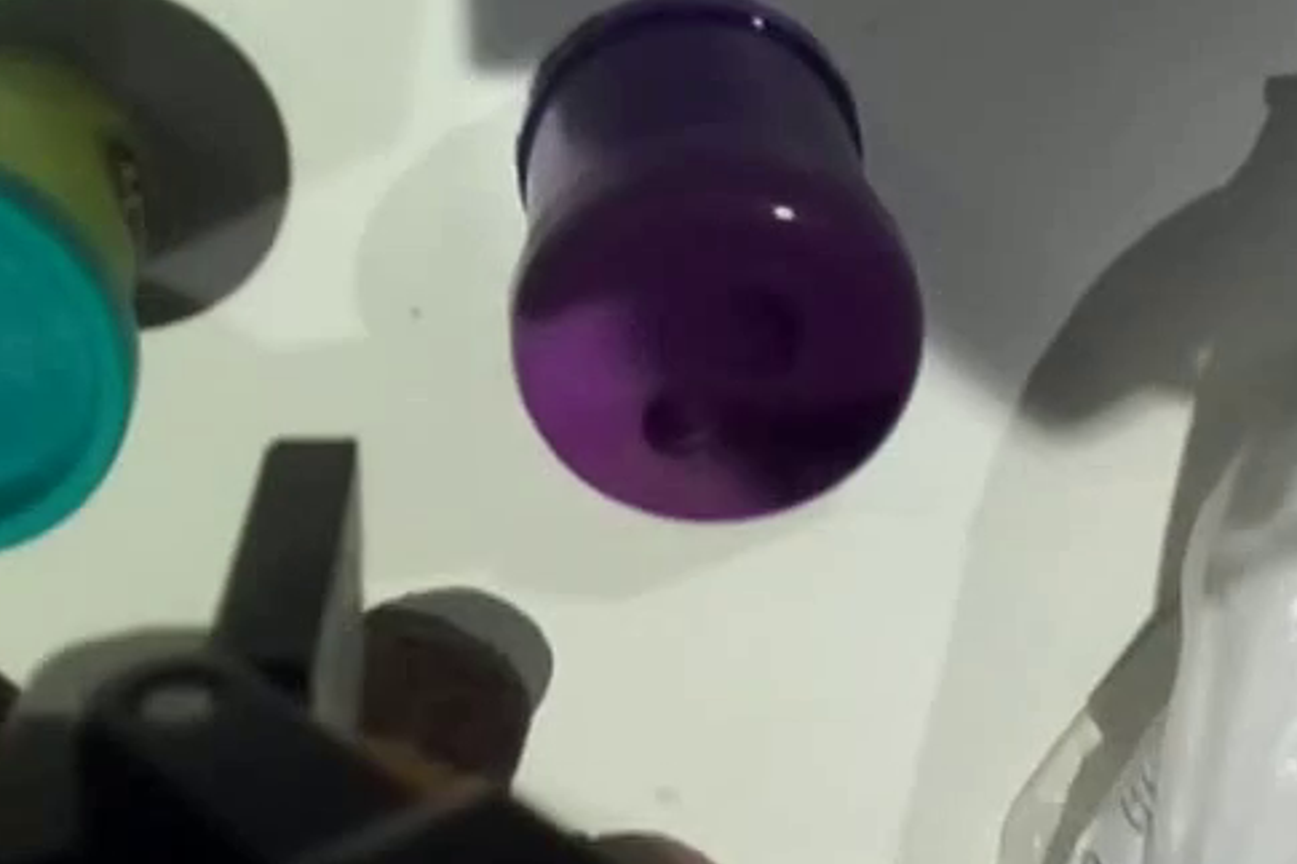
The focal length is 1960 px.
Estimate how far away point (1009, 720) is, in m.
0.31
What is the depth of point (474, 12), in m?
0.26
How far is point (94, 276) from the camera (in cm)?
21.5
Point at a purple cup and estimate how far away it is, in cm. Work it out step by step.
Position in the image: (712, 314)
Edges: (520, 258), (910, 258)
Apparent size = 910 − 520 = 390 px
Real size ≈ 4.2 cm
Distance from the camera = focal length × real size ÷ apparent size = 1960 × 4.2 ÷ 390 = 21.1 cm
